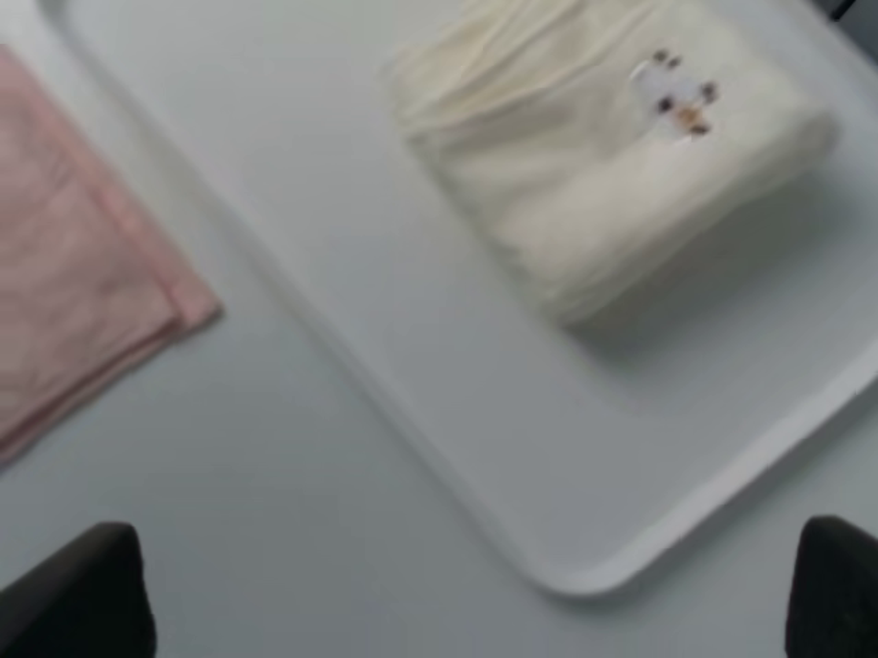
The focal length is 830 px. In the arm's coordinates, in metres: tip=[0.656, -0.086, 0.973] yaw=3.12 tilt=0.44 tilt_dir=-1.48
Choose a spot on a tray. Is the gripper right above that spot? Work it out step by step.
Tray: at (590, 448)
Going straight down, the gripper lands at: (456, 422)
Error right in the picture ≈ 0.059 m
Error up in the picture ≈ -0.011 m
Picture right, in the arm's axes = (cos(yaw), sin(yaw)) = (cos(3.12), sin(3.12)) = (-1.000, 0.022)
Picture up, in the arm's axes = (-sin(yaw), cos(yaw)) = (-0.022, -1.000)
Move = error right × picture right + error up × picture up = 0.059 × (-1.000, 0.022) + (-0.011) × (-0.022, -1.000) = (-0.059, 0.012) m
Goal = tip + move = (0.656, -0.086) + (-0.059, 0.012) = (0.597, -0.074) m
Distance to move = √((-0.059)² + 0.012²) = 0.060 m
Lined up (within 0.02 m)? 0.060 ≥ 0.02, so no
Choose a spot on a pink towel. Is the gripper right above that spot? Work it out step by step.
Pink towel: at (99, 291)
Going straight down, the gripper lands at: (456, 422)
Error right in the picture ≈ -0.154 m
Error up in the picture ≈ 0.058 m
Picture right, in the arm's axes = (cos(yaw), sin(yaw)) = (cos(3.12), sin(3.12)) = (-1.000, 0.022)
Picture up, in the arm's axes = (-sin(yaw), cos(yaw)) = (-0.022, -1.000)
Move = error right × picture right + error up × picture up = -0.154 × (-1.000, 0.022) + 0.058 × (-0.022, -1.000) = (0.153, -0.061) m
Goal = tip + move = (0.656, -0.086) + (0.153, -0.061) = (0.809, -0.147) m
Distance to move = √(0.153² + (-0.061)²) = 0.165 m
Lined up (within 0.02 m)? 0.165 ≥ 0.02, so no
